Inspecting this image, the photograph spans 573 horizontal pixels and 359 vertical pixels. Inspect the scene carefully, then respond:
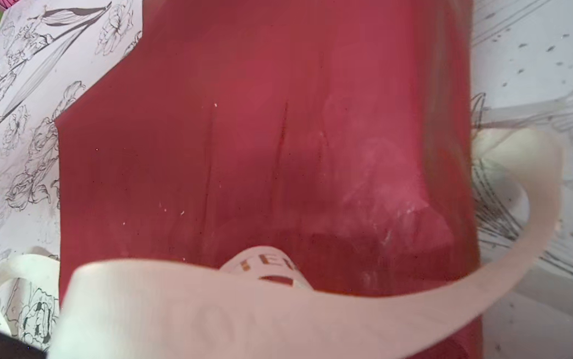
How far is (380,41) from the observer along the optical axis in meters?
0.144

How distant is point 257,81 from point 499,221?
109 millimetres

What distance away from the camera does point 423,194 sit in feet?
0.438

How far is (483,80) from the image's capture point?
0.621 feet

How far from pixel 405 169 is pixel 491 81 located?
0.081 metres

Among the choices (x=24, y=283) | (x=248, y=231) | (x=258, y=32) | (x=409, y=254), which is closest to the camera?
(x=409, y=254)

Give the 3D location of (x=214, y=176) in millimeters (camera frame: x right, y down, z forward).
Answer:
(-35, -1, 174)

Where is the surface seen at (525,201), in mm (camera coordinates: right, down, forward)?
(86, 8, 168)

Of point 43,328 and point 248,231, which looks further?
point 43,328

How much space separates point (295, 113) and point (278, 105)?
11 millimetres

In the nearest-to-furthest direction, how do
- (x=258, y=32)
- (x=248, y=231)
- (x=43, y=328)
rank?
1. (x=248, y=231)
2. (x=258, y=32)
3. (x=43, y=328)

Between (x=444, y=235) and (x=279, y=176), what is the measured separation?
0.057 metres

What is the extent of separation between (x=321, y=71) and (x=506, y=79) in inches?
3.29

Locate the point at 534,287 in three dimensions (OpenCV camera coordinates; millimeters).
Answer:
(83, 35, 158)

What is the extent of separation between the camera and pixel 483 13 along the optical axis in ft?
0.656

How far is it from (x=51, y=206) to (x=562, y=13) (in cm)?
35.1

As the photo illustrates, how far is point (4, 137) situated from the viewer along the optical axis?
15.24 inches

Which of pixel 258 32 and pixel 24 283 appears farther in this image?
pixel 24 283

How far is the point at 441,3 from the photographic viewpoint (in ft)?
0.505

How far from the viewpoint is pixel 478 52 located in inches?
7.65

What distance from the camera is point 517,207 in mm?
168

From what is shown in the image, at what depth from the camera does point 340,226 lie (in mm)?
139

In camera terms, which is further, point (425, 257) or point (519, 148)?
point (519, 148)
